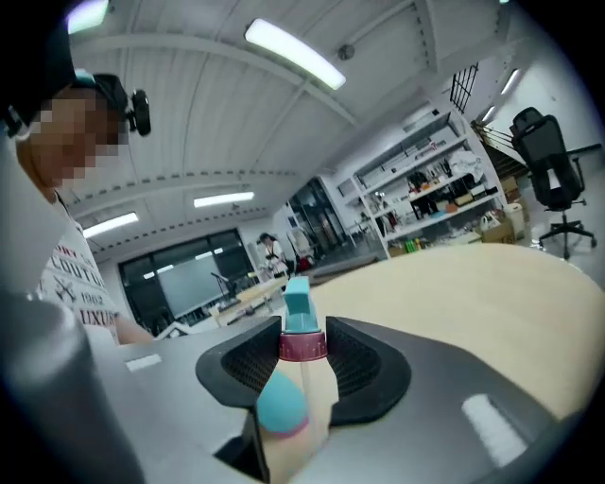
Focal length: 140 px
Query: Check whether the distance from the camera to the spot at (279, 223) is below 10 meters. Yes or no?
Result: yes
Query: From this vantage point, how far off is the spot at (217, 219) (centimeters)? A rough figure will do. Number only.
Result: 365
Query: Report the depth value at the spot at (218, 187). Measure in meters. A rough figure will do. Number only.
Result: 2.52
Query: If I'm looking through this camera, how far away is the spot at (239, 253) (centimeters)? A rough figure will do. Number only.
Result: 415
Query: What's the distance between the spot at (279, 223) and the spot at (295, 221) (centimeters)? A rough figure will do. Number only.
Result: 57
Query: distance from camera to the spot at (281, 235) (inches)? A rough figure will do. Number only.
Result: 189
